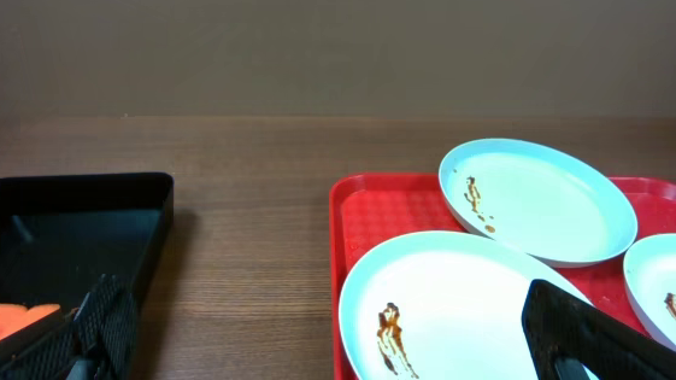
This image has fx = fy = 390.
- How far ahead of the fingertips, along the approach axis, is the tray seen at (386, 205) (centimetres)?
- 28.0 cm
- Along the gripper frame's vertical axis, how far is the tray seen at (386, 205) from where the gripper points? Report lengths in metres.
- down by 0.148 m
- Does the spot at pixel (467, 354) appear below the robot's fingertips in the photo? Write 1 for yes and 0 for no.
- 1
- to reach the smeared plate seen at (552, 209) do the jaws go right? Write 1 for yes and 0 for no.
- 1
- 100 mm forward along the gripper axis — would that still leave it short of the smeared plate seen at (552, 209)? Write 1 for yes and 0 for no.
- 1
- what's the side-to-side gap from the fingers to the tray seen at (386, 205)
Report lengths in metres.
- right by 0.059 m
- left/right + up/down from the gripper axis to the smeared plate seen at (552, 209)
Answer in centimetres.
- right by 23.1 cm, down by 14.7 cm
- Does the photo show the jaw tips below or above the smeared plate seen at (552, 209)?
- below
